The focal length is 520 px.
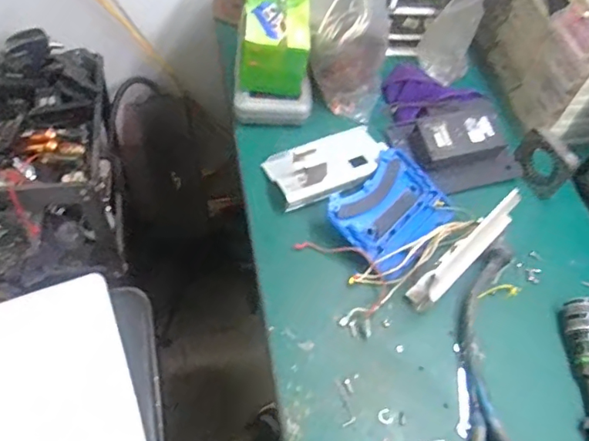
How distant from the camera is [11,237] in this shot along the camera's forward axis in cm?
117.7

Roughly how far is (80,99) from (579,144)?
3.010ft

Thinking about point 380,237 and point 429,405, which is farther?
point 380,237

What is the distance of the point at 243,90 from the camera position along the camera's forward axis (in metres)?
0.857

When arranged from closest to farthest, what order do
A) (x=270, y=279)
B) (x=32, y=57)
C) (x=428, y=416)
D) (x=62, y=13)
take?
(x=428, y=416), (x=270, y=279), (x=32, y=57), (x=62, y=13)

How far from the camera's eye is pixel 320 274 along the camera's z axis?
760 millimetres

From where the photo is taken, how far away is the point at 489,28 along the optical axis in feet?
3.159

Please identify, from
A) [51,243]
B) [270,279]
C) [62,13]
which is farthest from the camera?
[62,13]

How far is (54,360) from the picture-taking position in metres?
0.996

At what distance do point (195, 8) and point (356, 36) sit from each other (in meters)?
0.497

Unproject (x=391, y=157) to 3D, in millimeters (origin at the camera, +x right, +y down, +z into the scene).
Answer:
(151, -98, 816)

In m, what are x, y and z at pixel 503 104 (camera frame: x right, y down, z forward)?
(0.383, -0.213, 0.961)

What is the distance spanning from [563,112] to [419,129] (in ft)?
0.757

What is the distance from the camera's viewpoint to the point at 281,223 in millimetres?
806

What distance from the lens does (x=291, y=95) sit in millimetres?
876

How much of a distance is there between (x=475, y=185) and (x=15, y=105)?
860mm

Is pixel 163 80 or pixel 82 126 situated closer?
pixel 82 126

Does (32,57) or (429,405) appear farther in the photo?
(32,57)

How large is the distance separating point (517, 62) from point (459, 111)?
0.529 ft

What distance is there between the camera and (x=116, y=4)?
1.038 metres

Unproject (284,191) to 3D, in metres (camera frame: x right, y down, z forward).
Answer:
(-0.016, -0.044, 0.793)

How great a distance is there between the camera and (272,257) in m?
0.775

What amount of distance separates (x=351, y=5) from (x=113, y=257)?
0.753 meters
